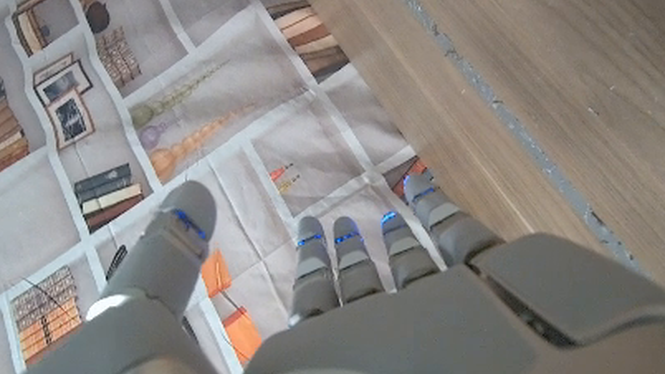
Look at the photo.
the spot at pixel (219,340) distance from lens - 519mm
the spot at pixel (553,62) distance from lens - 221mm
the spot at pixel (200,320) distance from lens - 535mm
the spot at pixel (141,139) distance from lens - 670mm
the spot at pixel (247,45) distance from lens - 705mm
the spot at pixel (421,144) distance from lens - 526mm
